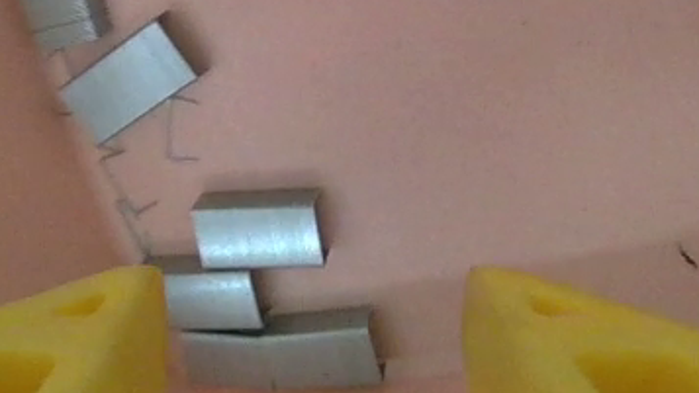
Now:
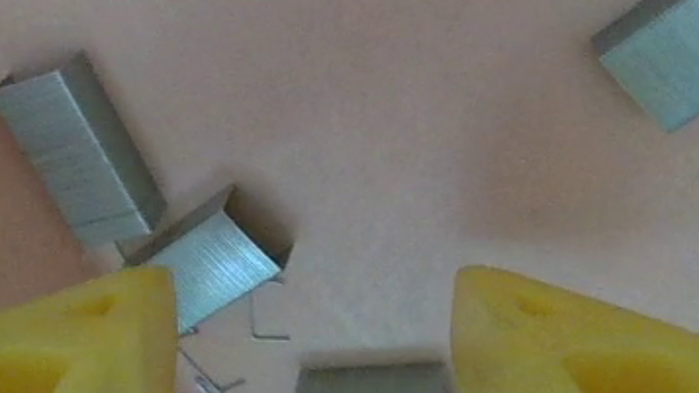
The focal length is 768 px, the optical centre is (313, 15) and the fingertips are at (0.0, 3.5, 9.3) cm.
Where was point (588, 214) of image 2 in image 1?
[437, 46]
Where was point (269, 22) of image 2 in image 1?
out of view
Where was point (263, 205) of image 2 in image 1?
[188, 27]
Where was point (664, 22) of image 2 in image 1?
out of view
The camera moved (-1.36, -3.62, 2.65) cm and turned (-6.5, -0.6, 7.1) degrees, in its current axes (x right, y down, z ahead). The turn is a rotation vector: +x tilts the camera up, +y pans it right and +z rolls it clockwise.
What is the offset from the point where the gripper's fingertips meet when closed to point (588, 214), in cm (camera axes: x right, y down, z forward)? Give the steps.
In image 1: (437, 46)
Lens distortion: small
Corrected for the turn = (437, 46) rotated by (6.5, 0.6, -7.1) degrees = (443, -57)
Parallax in y = -57 - 214 = -271 px
Pixels from centre = -57 - 15 = -72 px
Depth = (focal length × move down - pixels from centre × move ahead) / parallax = (768 × (-3.62) - (-72) × 2.65) / (-271) = (-2780.16 - (-190.8)) / (-271) = -2589.36 / (-271) = 9.6 cm
Right of the camera = (x - centre x) × depth / focal length = (588 - 313) × 9.6 / 768 = 3.4 cm
Down from the camera = (y - centre y) × depth / focal length = (214 - 15) × 9.6 / 768 = 2.5 cm
From the fingertips = (right, down, depth) - fingertips = (3.4, 2.5, 9.6) - (0.0, 3.5, 9.3) = (3.4, -1.0, 0.3) cm
Between the fingers? maybe
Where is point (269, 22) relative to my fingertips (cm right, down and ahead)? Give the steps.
In image 1: out of view, so can't triangulate
Depth by eye ≈ 9.4 cm
Right of the camera = (x - centre x) × depth / focal length = (269 - 313) × 9.4 / 768 = -0.5 cm
Down from the camera = (y - centre y) × depth / focal length = (22 - 15) × 9.4 / 768 = 0.1 cm
From the fingertips = (right, down, depth) - fingertips = (-0.5, 0.1, 9.4) - (0.0, 3.5, 9.3) = (-0.5, -3.4, 0.1) cm
Between the fingers? no
